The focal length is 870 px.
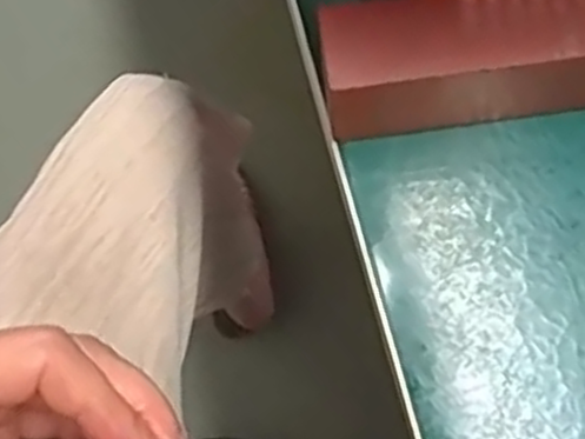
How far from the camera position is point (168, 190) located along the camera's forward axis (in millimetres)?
581

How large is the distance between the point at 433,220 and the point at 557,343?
0.160 ft

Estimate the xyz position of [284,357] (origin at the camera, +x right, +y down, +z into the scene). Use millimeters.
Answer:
(-8, 158, 1031)

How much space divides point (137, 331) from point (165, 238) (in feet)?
0.23

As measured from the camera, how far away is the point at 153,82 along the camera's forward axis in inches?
24.69

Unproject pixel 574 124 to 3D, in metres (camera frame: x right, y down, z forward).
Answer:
(0.087, -0.029, 0.260)

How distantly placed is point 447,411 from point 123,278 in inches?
13.02

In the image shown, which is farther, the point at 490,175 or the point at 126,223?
the point at 126,223

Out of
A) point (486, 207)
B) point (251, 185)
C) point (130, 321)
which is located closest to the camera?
point (486, 207)

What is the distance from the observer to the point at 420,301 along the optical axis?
248mm

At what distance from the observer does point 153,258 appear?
55.2 centimetres

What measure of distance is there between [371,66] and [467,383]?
9.0 cm

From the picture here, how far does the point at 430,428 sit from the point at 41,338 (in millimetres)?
105

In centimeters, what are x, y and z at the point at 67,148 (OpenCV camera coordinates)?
(-14.7, -4.7, 58.3)

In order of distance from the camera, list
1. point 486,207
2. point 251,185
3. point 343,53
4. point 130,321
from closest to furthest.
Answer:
point 343,53 → point 486,207 → point 130,321 → point 251,185

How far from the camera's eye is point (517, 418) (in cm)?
23.6

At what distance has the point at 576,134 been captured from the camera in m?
0.26

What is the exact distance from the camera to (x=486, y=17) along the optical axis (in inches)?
9.11

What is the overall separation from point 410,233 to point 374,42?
58 mm

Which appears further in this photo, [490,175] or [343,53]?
[490,175]

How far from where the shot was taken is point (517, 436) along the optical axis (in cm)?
23.5

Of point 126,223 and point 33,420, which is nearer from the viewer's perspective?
point 33,420

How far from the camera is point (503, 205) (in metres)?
0.26
